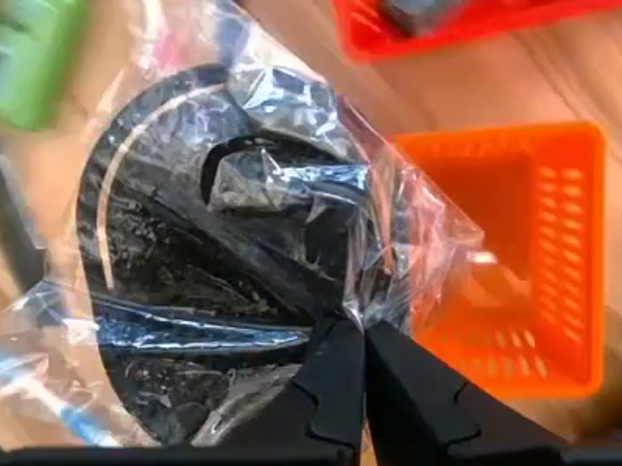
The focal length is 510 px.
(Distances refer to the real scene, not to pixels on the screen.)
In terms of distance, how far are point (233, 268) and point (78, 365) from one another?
0.046 metres

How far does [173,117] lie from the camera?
0.119 m

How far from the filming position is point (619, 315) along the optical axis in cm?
24.8

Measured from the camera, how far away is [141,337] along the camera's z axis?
4.73 inches

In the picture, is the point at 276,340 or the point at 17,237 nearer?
the point at 276,340

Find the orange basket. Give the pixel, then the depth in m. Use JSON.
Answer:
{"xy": [521, 265], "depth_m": 0.251}

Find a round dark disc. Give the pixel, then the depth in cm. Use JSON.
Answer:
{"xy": [225, 250], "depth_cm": 11.7}

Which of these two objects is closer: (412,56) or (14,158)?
(412,56)

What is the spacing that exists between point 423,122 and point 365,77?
0.120 ft

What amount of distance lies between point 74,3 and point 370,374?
0.271 meters

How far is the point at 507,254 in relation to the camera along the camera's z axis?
25.2 cm

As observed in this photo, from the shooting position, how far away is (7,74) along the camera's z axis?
27.6 centimetres

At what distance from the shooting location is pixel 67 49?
281mm

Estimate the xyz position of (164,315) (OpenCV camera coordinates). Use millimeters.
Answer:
(-35, 20, 120)

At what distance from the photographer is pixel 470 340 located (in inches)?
9.62

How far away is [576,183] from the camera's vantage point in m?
0.206

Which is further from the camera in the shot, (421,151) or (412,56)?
(412,56)

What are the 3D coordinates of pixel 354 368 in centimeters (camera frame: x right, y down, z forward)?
(0.7, 2.1, 7.8)

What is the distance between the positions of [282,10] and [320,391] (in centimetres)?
23.1
